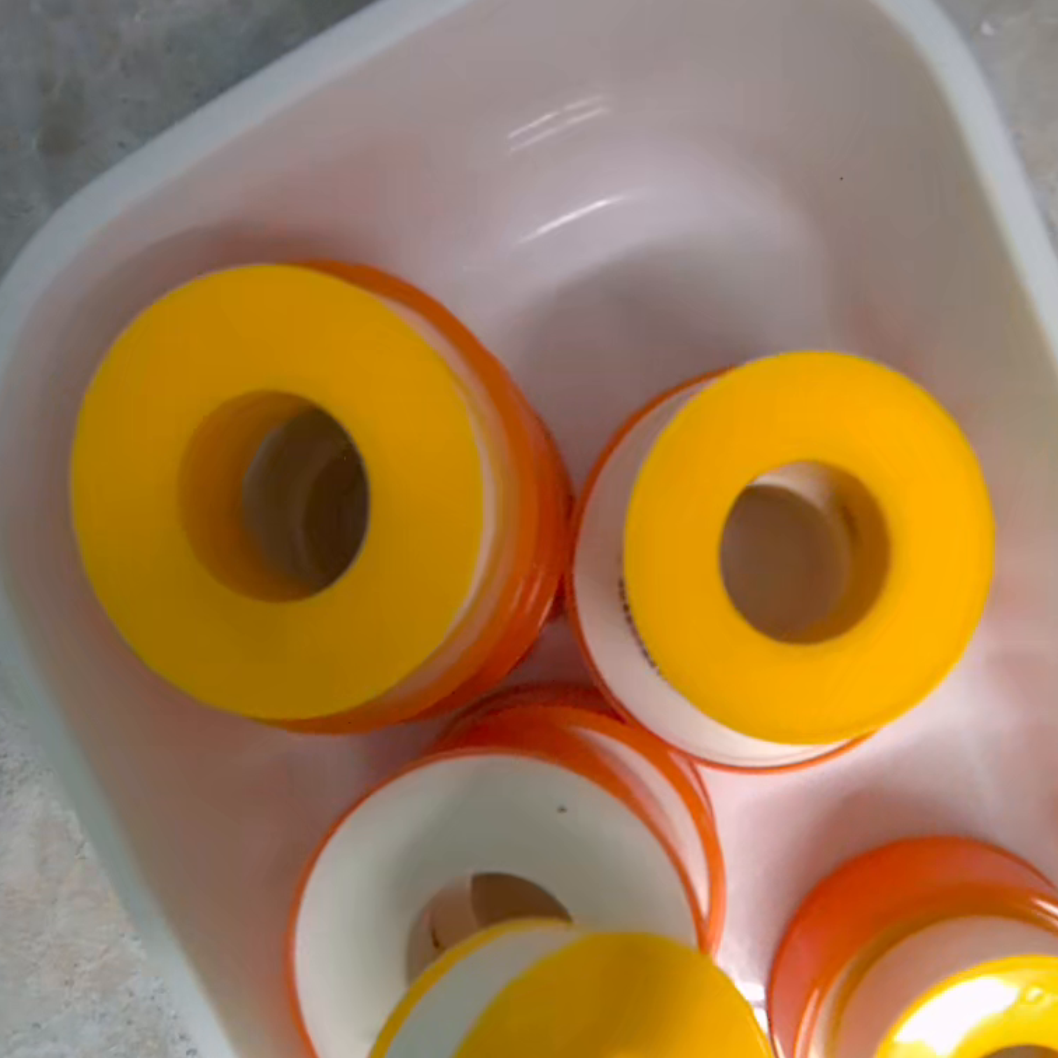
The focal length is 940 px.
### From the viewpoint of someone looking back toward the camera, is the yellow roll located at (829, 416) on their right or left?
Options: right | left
left

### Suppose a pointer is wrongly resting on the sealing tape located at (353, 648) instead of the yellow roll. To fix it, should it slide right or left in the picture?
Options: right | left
right

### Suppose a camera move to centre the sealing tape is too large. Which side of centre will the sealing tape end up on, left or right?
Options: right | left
right

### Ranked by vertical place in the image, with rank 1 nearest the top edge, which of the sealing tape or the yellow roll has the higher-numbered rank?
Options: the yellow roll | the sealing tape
the sealing tape

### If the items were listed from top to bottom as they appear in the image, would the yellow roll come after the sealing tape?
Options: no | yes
no

